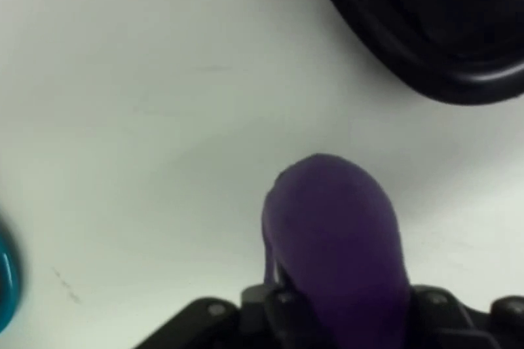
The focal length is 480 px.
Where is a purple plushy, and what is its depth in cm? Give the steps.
Pixel: (329, 224)
Edge pixels: (292, 280), (403, 258)
Apparent span = √((403 - 292)² + (280 - 258)²) = 113 px
Real span ≈ 3.4 cm
Depth = focal length · real span / apparent span = 480 · 3.4 / 113 = 14.4 cm
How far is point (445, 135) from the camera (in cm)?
19.8
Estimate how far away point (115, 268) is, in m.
0.255
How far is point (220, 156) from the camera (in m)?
0.224
